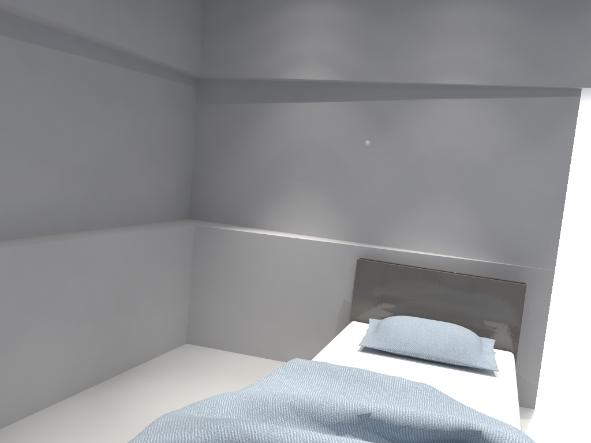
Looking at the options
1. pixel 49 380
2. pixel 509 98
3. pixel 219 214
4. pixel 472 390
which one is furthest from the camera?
pixel 219 214

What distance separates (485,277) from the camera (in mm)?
3150

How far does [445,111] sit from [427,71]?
283 millimetres

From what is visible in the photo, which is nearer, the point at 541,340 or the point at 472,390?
the point at 472,390

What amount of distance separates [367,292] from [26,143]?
2.17m

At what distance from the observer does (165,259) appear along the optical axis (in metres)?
3.49

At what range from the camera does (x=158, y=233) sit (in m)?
3.39

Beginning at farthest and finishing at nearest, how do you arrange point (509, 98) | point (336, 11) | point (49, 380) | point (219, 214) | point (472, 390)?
point (219, 214) > point (336, 11) > point (509, 98) > point (49, 380) > point (472, 390)

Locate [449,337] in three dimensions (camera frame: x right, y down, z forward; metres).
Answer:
(0.83, 0.62, 2.76)

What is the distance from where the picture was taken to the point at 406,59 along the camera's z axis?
3323 mm

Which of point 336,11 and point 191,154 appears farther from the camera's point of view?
point 191,154

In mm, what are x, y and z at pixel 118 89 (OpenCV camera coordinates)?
(-1096, -817, 3171)

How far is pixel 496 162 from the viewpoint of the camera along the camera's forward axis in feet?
10.6

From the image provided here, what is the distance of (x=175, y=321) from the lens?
3684mm

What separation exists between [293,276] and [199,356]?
88 cm

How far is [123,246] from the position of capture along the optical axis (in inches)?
122

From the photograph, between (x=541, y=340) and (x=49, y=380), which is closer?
(x=49, y=380)

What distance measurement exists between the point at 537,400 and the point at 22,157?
11.3ft

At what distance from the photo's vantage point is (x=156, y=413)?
2775 mm

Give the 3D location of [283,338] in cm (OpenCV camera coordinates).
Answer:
(-9, 83, 365)

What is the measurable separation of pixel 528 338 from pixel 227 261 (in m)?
2.07

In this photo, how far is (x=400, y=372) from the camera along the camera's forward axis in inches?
101

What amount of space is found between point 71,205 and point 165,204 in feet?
2.97
